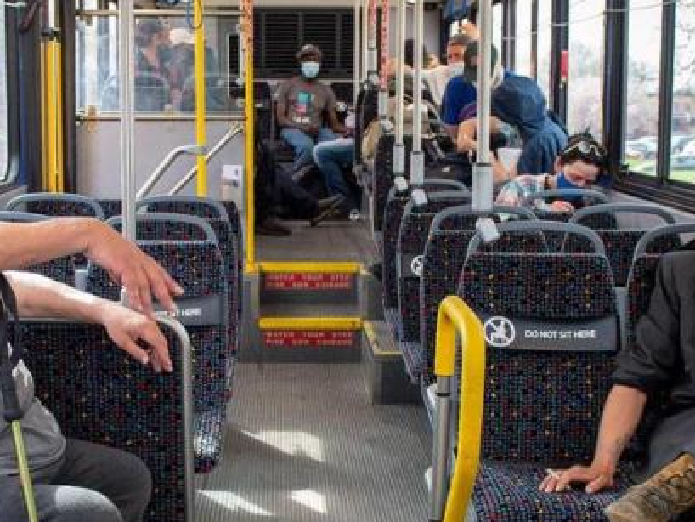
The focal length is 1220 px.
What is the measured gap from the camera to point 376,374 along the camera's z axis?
20.5 ft

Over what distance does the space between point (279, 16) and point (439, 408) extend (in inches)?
428

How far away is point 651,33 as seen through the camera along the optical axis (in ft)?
25.4

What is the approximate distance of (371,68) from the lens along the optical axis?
34.5 feet

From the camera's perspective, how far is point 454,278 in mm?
4896

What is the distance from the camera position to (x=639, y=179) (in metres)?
7.80

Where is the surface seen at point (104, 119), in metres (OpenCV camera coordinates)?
(-1.81, -1.04, 9.08)

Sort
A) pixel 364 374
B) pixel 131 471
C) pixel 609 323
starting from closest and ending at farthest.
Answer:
pixel 131 471, pixel 609 323, pixel 364 374

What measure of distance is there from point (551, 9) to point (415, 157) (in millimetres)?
3771

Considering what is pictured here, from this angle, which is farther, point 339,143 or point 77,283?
point 339,143

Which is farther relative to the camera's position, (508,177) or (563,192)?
(508,177)

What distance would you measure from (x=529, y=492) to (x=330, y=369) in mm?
3898

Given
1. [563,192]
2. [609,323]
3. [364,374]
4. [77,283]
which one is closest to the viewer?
[609,323]

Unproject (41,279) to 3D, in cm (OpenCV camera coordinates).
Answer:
(-78, 5, 307)

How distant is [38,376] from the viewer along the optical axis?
10.6 ft

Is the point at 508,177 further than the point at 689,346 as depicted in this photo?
Yes

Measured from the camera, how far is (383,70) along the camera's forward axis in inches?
369

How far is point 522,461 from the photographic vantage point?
3615 millimetres

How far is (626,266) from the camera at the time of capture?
496 centimetres

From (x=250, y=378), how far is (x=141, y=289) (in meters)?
4.44

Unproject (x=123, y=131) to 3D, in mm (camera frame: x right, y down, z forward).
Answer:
(-656, -375, 3571)

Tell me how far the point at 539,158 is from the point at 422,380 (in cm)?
306

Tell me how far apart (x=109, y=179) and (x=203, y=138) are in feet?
6.40
